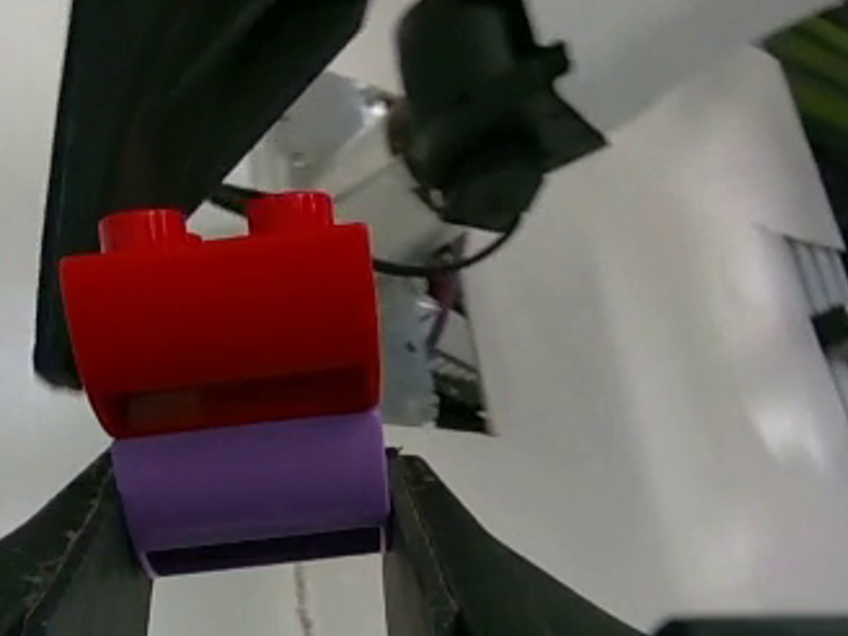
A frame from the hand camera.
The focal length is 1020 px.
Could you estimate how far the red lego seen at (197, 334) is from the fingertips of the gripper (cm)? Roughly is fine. 5
